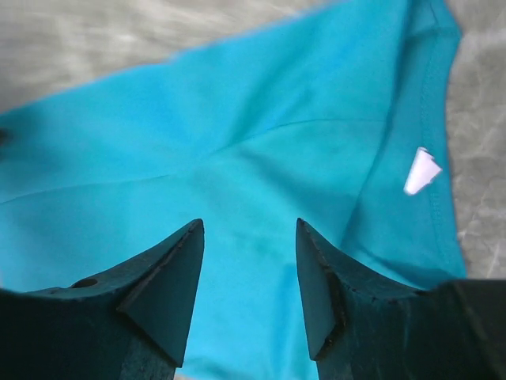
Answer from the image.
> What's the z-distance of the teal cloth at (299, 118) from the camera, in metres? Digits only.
0.231
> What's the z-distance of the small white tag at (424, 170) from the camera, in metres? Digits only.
0.206
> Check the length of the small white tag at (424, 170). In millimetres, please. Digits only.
26
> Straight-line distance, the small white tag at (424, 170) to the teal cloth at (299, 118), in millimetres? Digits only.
93
